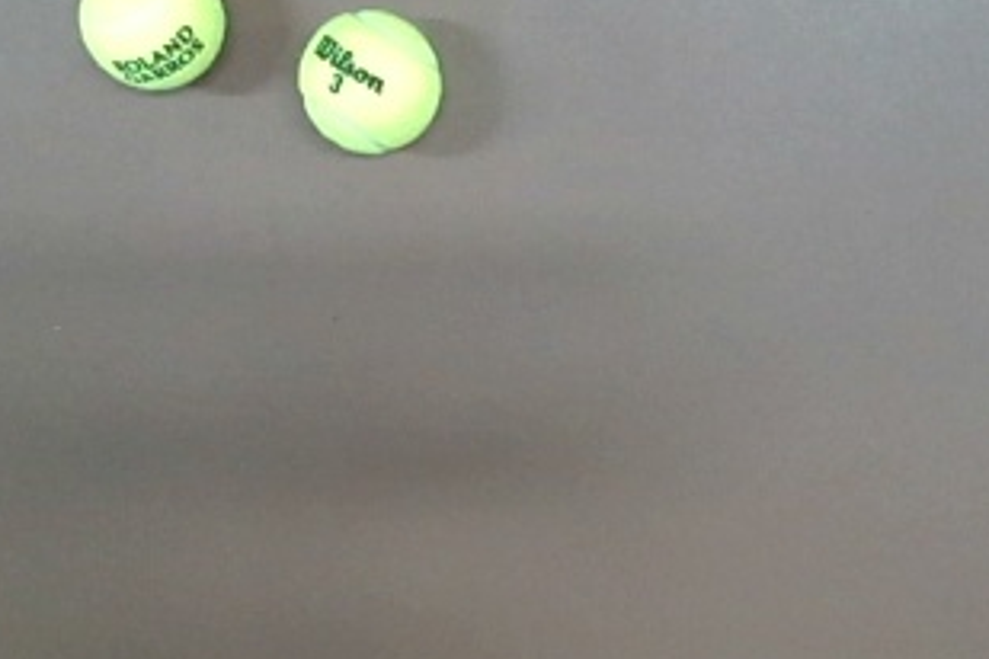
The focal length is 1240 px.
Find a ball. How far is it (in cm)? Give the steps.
Position in the image: (148, 20)
Opposite edges: (81, 20), (225, 20)
Size in pixels = 225 − 81 = 144 px
Actual size ≈ 6.7 cm
Distance from the camera = focal length × actual size / size in pixels = 1240 × 6.7 / 144 = 57.7 cm
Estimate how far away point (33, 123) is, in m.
0.665
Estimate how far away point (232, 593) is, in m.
0.721
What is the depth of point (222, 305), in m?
0.680
